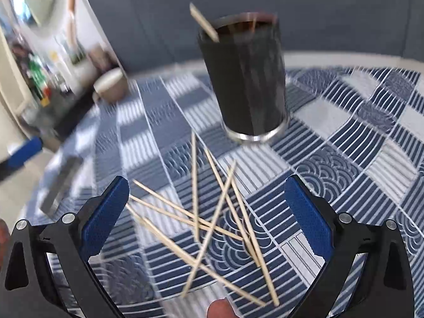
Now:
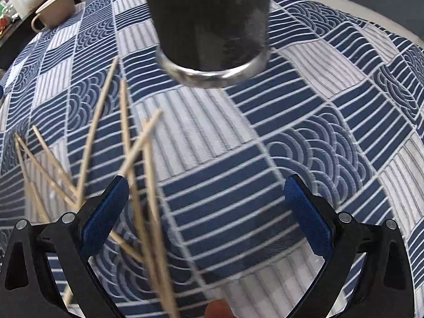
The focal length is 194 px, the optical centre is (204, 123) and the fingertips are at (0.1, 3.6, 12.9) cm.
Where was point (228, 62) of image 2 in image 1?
[268, 127]
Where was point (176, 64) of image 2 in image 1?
[237, 132]
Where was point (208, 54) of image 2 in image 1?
[256, 122]
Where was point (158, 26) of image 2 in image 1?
[222, 107]
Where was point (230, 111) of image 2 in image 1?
[273, 155]
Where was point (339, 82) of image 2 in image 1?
[333, 125]
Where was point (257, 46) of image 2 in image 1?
[282, 114]
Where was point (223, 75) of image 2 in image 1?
[265, 136]
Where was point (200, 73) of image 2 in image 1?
[252, 137]
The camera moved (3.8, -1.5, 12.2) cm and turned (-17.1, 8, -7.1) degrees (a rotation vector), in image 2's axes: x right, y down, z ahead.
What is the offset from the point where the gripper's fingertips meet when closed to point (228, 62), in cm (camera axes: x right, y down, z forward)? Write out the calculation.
Match in image 1: (268, 127)
Lens distortion: too large to triangulate
Depth ≈ 14.6 cm
Right of the camera ≈ 1.9 cm
Down from the camera ≈ -4.8 cm
Offset = (right, down, depth) - fingertips = (1.9, -4.8, 14.6) - (0.1, 3.6, 12.9) = (1.8, -8.4, 1.7) cm
Between the fingers? no
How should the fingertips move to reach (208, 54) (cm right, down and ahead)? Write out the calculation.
Match in image 1: (256, 122)
Lens distortion: too large to triangulate
Depth ≈ 13.8 cm
Right of the camera ≈ 0.3 cm
Down from the camera ≈ -5.1 cm
Offset = (right, down, depth) - fingertips = (0.3, -5.1, 13.8) - (0.1, 3.6, 12.9) = (0.2, -8.7, 0.9) cm
Between the fingers? no
